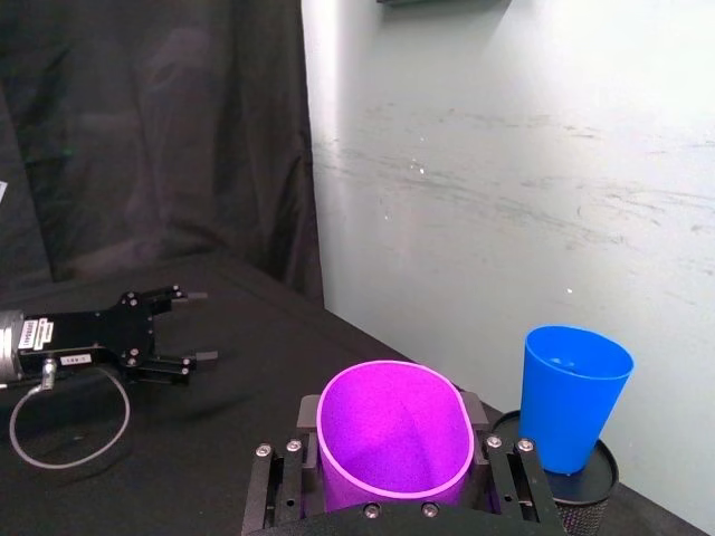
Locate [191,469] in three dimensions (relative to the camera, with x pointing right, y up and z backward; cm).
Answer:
(-14.8, -18.0, -39.1)

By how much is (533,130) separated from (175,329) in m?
0.609

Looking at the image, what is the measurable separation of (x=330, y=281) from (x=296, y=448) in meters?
1.022

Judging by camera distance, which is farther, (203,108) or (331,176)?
(331,176)

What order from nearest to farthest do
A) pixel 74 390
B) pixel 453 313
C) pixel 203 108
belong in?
pixel 74 390, pixel 203 108, pixel 453 313

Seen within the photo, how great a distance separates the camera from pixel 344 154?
1.003 meters

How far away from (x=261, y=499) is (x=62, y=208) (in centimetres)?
79.6

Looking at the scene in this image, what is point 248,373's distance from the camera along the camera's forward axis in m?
0.530

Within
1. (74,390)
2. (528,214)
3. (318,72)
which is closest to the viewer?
(74,390)

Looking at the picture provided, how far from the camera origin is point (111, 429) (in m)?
0.429

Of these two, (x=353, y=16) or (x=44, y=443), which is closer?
(x=44, y=443)

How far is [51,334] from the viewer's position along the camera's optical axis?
0.359 meters

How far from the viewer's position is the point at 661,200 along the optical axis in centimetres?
57.4

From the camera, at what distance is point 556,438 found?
273mm

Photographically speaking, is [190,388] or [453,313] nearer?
[190,388]

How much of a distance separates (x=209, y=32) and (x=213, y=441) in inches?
27.10

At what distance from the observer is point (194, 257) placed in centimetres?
86.7

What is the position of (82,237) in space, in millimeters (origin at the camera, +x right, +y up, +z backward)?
(-484, 56, -770)

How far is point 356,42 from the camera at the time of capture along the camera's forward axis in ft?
2.941

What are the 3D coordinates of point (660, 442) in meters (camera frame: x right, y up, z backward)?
(0.453, -0.259, -0.649)

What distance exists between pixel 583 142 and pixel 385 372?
0.604m

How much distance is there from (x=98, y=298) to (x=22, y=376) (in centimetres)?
38.5

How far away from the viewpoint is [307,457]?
0.447ft
